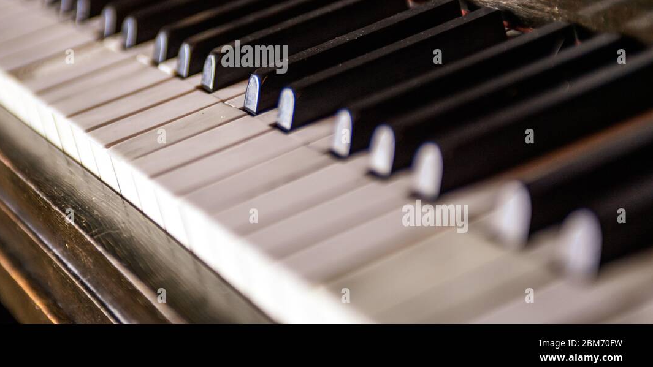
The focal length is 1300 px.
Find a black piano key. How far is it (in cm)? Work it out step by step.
Location: (490, 98)
Edges: (374, 151), (623, 38)
Apparent size = √((623 − 374)² + (151 − 38)²) = 273 px
True size ≈ 7.2 cm
Distance from the camera = focal length × true size / apparent size = 1300 × 7.2 / 273 = 34.3 cm
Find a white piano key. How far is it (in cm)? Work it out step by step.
Location: (212, 173)
Edges: (159, 208), (281, 133)
Apparent size = √((281 − 159)² + (208 − 133)²) = 143 px
True size ≈ 3.9 cm
Distance from the camera = focal length × true size / apparent size = 1300 × 3.9 / 143 = 35.5 cm
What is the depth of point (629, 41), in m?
0.35
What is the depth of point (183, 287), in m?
0.34
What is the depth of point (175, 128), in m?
0.39
